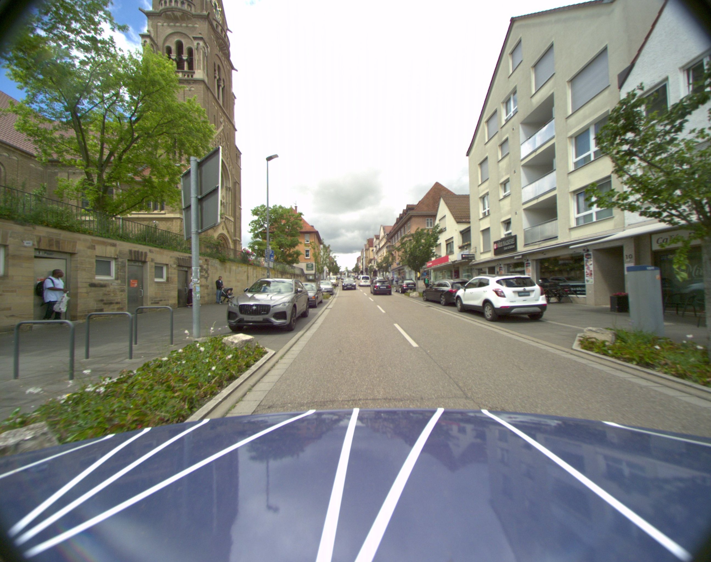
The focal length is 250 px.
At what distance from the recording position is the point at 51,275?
820 cm

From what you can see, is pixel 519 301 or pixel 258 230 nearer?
pixel 519 301

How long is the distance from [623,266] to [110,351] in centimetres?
1862

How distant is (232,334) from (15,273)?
20.8ft

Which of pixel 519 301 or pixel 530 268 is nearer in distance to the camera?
pixel 519 301

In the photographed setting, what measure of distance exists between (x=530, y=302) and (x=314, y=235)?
4865 cm

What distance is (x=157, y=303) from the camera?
11.7 metres

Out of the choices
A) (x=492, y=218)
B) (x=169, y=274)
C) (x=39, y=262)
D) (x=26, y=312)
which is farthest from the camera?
(x=492, y=218)

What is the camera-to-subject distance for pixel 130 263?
1066 cm

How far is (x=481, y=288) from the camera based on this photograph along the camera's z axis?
31.3 ft

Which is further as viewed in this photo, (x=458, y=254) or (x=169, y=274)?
(x=458, y=254)

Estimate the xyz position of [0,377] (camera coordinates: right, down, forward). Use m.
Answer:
(-6.11, 1.60, 4.28)

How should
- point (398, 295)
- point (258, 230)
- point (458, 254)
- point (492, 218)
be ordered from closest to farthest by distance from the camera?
1. point (492, 218)
2. point (398, 295)
3. point (458, 254)
4. point (258, 230)

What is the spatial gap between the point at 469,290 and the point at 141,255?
14263 mm

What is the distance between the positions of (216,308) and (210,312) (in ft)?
4.82

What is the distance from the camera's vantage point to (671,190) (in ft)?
12.2

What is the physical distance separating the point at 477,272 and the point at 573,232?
9195 millimetres

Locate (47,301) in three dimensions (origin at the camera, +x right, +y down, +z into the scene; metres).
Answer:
(-9.66, 0.57, 7.79)

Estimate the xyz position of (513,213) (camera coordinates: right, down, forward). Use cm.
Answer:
(1022, -457, 1627)

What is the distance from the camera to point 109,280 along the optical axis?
9783 millimetres

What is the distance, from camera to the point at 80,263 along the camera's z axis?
8754mm

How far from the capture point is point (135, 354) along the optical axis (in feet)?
18.7

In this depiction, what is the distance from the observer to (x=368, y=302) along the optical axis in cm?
1645
